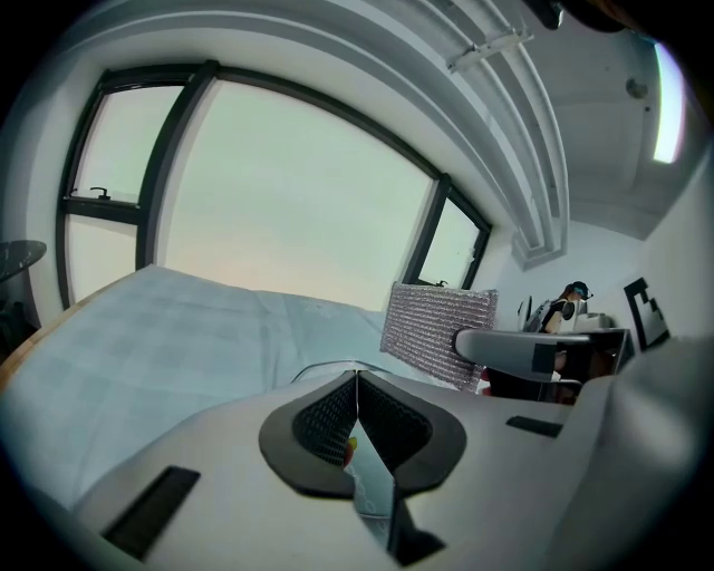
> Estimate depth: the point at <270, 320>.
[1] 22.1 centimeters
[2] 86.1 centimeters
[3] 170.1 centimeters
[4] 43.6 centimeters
[4] 43.6 centimeters
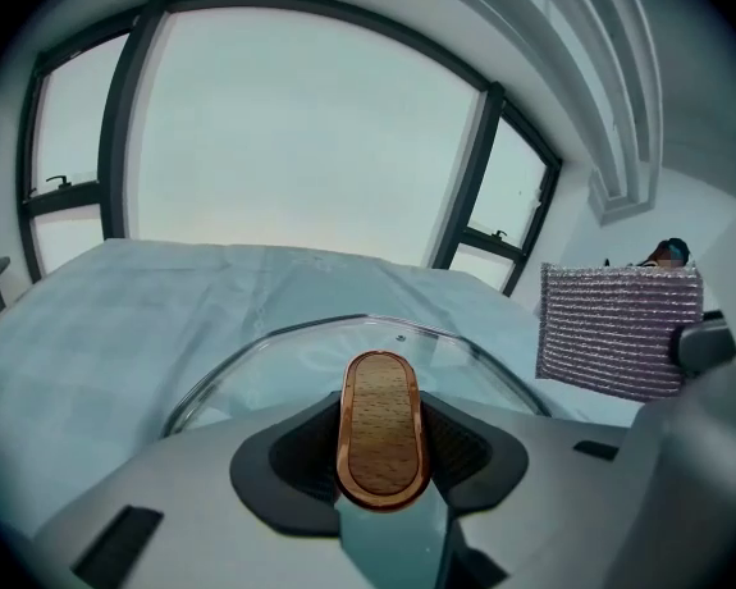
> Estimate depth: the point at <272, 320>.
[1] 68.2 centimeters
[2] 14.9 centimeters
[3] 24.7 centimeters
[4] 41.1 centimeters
[3] 24.7 centimeters
